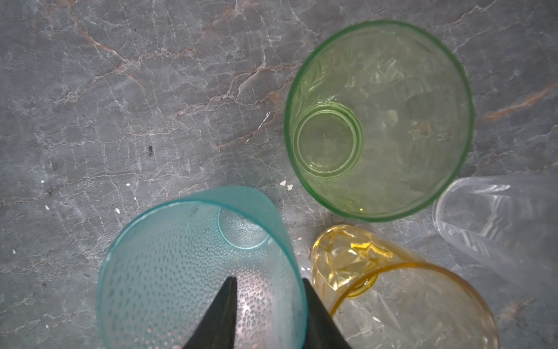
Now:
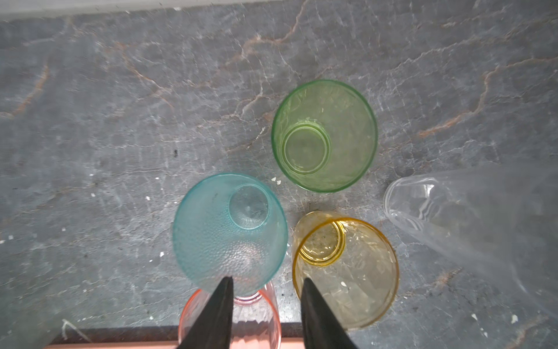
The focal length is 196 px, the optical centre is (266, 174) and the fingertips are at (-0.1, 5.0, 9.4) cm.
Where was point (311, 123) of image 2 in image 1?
[335, 104]
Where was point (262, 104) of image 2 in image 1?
[266, 80]
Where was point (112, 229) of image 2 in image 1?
[75, 250]
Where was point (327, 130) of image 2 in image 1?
[357, 114]
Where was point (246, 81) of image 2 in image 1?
[242, 47]
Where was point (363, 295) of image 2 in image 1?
out of view
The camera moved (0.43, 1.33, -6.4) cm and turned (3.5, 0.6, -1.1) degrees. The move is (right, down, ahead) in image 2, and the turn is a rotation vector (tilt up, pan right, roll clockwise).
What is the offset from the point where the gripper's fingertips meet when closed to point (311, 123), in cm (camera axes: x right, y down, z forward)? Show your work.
Match in image 1: (335, 104)
Lens distortion: small
With the camera's turn undone = (335, 104) rotated by (-3.5, -0.6, 1.1) degrees = (333, 119)
Disparity in x = 333 - 311 = 22 px
Pixels from centre = 333 - 266 = 67 px
Depth = (focal length * move right - pixels from centre * move ahead) / disparity = (196 * 0.43 - 67 * (-6.4)) / 22 = (84.28 - (-428.8)) / 22 = 513.08 / 22 = 23.3 cm
Right of the camera: about 5.4 cm
Down from the camera: about -5.8 cm
Offset = (right, down, depth) - fingertips = (5.4, -5.8, 23.3) - (-0.1, 5.0, 9.4) = (5.5, -10.8, 13.9) cm
Between the fingers? no
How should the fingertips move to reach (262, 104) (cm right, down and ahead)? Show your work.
Match in image 1: (266, 80)
Lens distortion: small
With the camera's turn undone = (266, 80) rotated by (-3.5, -0.6, 1.1) degrees = (266, 94)
Disparity in y = 94 - 104 = -10 px
Pixels from centre = 94 - 174 = -80 px
Depth = (focal length * move down - pixels from centre * move ahead) / disparity = (196 * 1.33 - (-80) * (-6.4)) / (-10) = (260.68 - 512) / (-10) = -251.32 / (-10) = 25.1 cm
Right of the camera: about -0.5 cm
Down from the camera: about -8.4 cm
Offset = (right, down, depth) - fingertips = (-0.5, -8.4, 25.1) - (-0.1, 5.0, 9.4) = (-0.4, -13.4, 15.7) cm
Between the fingers? no
